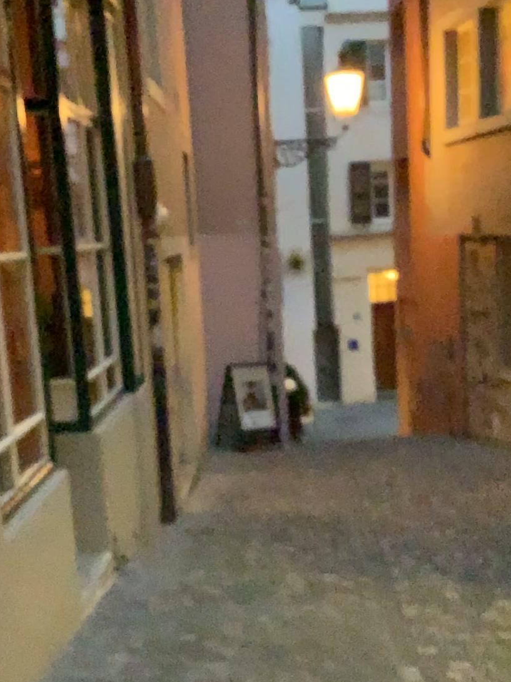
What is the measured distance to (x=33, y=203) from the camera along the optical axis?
4.64 meters

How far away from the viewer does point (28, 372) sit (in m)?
4.59

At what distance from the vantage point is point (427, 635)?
438cm

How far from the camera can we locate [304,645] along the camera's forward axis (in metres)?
4.25

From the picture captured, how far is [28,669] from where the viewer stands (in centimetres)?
386

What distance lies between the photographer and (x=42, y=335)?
479 cm

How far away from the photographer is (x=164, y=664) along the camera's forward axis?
402 centimetres

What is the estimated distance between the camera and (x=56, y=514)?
4.50 meters
